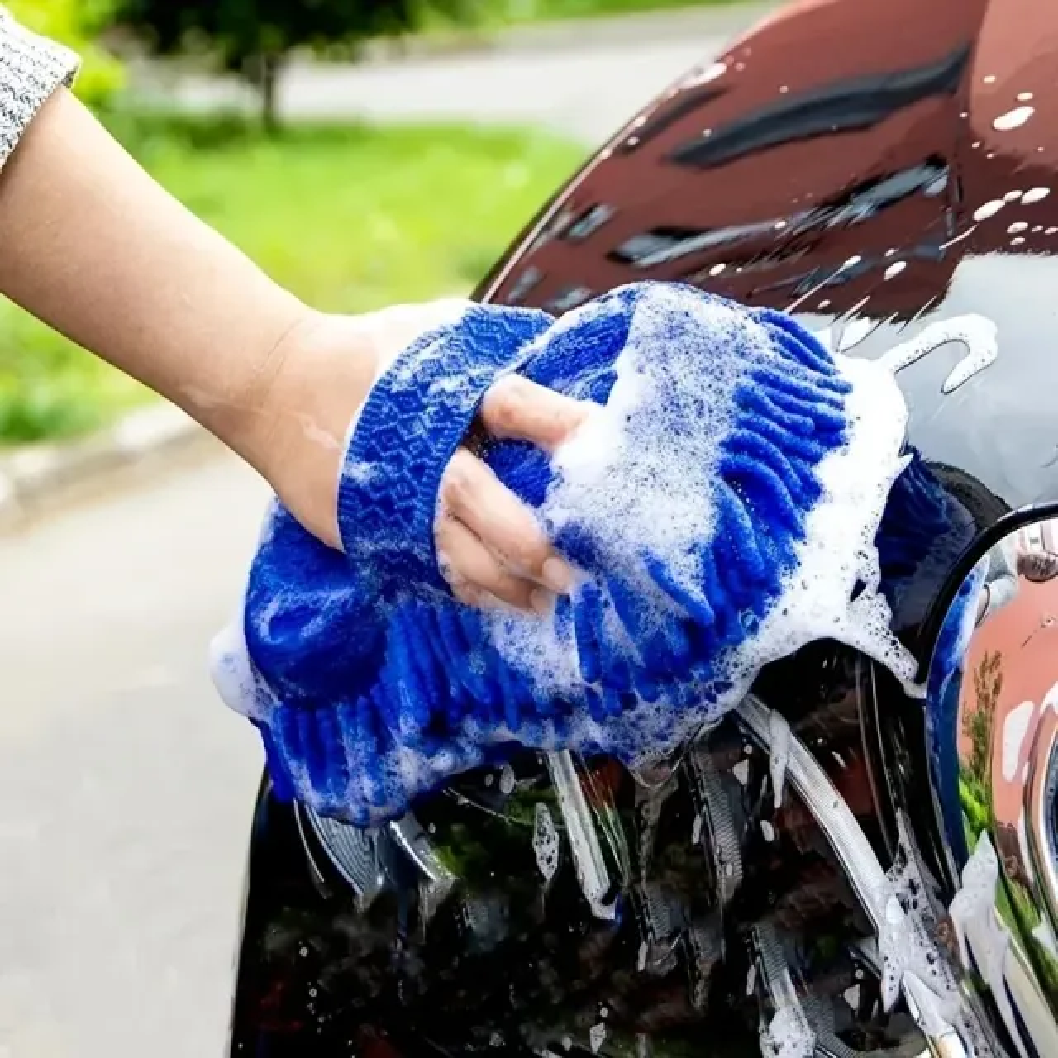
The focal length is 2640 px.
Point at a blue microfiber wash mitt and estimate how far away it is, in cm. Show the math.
Pixel: (625, 501)
Edge pixels: (238, 710), (898, 392)
Span in the image = √((898 − 238)² + (710 − 392)²) = 733 px
Real span ≈ 21.5 cm
Distance from the camera = focal length × real span / span in the image = 2640 × 21.5 / 733 = 77.4 cm
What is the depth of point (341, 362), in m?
0.803
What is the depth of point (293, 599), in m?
0.833
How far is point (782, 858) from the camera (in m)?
0.803
